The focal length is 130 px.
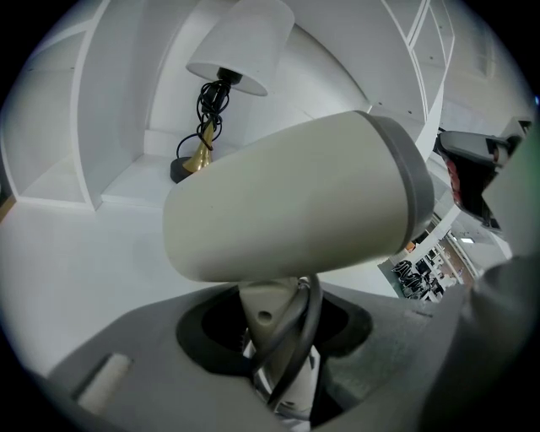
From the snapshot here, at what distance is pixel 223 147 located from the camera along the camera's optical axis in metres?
0.318

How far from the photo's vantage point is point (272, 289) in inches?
2.76

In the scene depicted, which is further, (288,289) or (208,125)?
(208,125)

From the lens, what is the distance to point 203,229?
66 millimetres

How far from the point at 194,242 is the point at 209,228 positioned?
0.054ft

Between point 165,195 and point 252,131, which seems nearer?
point 165,195

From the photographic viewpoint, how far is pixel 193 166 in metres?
0.226

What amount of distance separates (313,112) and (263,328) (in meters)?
0.523

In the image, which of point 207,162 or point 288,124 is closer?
point 207,162

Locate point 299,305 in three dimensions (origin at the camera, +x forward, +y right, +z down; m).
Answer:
(0.068, 0.017, 0.054)

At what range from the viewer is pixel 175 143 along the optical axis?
0.854 ft

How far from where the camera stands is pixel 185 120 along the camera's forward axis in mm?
239

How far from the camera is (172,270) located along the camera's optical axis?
11.8 cm

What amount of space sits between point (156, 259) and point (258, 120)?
0.397 metres

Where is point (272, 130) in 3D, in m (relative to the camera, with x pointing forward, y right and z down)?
(0.345, 0.003, -0.272)

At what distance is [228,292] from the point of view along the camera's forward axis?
0.078 m

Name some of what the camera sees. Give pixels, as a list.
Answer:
- barrel (294, 203)

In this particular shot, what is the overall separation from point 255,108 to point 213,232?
38.3 centimetres
